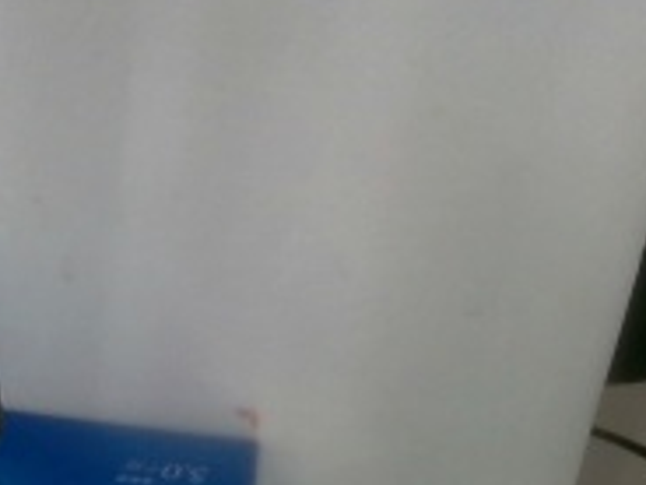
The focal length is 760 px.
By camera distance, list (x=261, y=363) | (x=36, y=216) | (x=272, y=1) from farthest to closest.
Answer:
(x=261, y=363), (x=36, y=216), (x=272, y=1)

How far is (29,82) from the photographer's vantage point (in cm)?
27.0

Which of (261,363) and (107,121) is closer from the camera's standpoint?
(107,121)

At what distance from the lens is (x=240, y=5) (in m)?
0.265

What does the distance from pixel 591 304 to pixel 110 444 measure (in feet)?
0.657

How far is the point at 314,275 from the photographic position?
0.980ft

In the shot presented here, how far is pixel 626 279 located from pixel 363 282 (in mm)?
104

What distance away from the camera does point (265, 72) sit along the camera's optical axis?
273 millimetres

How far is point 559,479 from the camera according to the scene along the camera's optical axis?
0.335m

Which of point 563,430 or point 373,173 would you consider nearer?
point 373,173

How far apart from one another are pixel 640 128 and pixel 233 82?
15.0cm

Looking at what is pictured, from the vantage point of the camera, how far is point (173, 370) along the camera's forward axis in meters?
0.310

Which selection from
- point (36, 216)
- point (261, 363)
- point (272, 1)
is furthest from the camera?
point (261, 363)

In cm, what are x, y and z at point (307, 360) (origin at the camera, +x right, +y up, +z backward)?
(-0.7, -4.8, -31.1)

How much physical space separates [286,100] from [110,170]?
70 mm

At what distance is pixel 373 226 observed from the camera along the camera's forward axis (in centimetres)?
29.3

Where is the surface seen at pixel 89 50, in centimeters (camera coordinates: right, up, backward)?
(-8.3, 6.8, -26.8)

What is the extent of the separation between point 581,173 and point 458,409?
108 mm

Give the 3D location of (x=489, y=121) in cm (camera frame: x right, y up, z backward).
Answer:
(6.0, 4.4, -28.2)

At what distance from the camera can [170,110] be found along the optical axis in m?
0.275

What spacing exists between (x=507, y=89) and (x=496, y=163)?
27mm

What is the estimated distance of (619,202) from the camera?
29.4cm

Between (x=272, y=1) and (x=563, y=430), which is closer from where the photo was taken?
(x=272, y=1)
